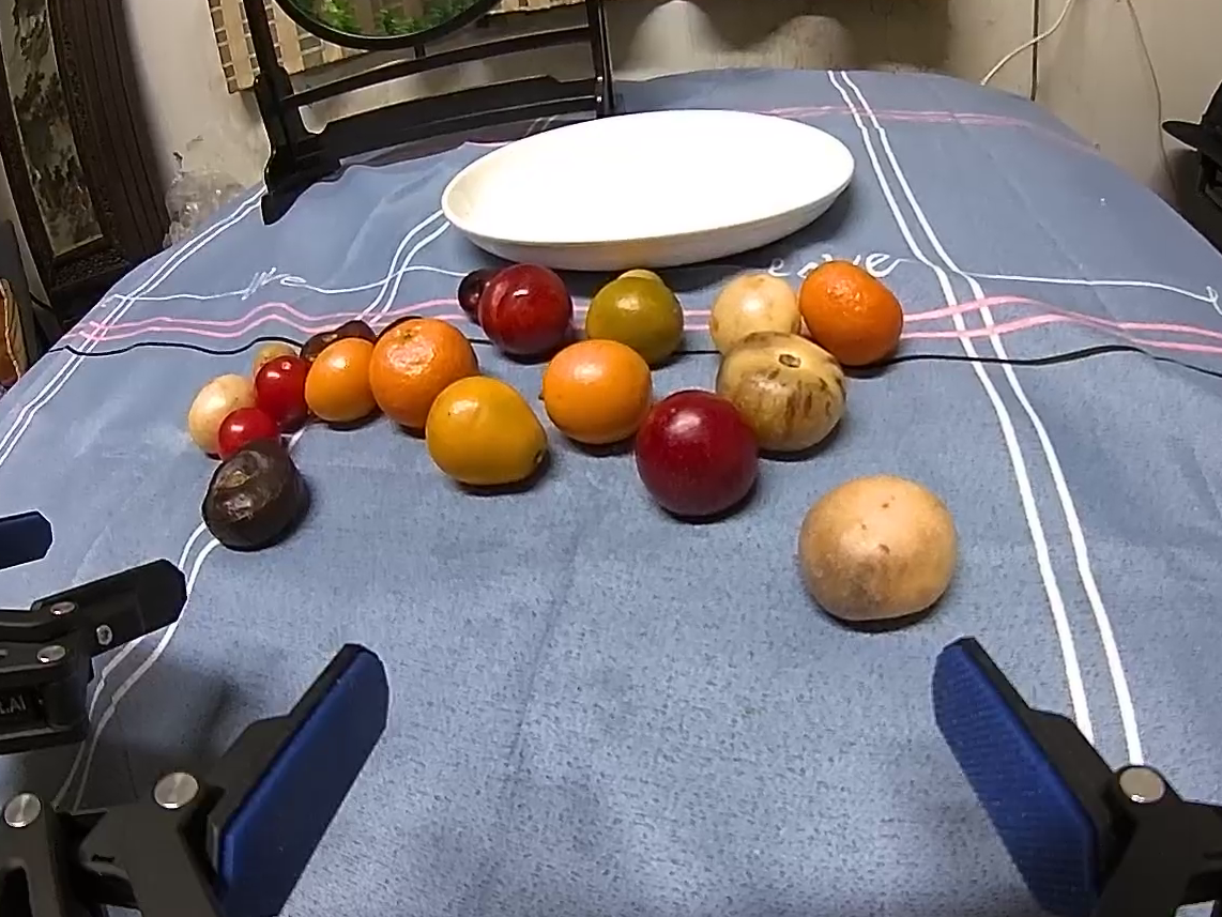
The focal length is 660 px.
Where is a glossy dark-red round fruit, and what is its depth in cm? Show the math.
Position in the image: (698, 454)
Edge pixels: (661, 401), (731, 507)
Size in pixels = sqrt((731 - 661)^2 + (507 - 401)^2) = 127 px
Physical size ≈ 3.9 cm
Distance = focal length * physical size / size in pixels = 660 * 3.9 / 127 = 20.3 cm
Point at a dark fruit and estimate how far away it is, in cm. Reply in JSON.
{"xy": [257, 492], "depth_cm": 21.3}
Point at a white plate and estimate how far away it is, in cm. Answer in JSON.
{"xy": [661, 188], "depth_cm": 41.1}
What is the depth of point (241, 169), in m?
1.250
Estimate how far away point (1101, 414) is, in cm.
21.3
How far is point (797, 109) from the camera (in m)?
0.506
